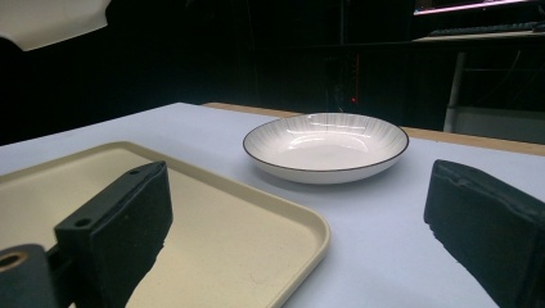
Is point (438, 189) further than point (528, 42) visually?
No

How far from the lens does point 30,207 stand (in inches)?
10.93

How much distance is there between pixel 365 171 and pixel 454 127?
1590mm

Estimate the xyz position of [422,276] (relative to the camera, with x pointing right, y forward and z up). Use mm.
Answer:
(92, 170, -76)

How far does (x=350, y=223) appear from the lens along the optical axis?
0.221m

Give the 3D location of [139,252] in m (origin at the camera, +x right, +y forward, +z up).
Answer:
(-0.034, 0.071, -0.025)

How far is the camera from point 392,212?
231 millimetres

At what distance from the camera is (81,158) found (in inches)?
15.13

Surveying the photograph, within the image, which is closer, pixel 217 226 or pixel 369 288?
pixel 369 288

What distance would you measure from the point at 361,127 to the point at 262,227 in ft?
0.699

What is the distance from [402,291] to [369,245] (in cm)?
4.0

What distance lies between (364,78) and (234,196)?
1.464 m

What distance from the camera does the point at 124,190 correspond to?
6.9cm

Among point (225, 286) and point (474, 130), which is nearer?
point (225, 286)

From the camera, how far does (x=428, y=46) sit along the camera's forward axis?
97.6 centimetres

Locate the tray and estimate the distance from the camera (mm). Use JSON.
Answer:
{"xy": [193, 212], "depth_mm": 247}

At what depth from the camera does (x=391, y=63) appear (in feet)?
4.850

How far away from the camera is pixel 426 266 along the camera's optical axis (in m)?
0.177
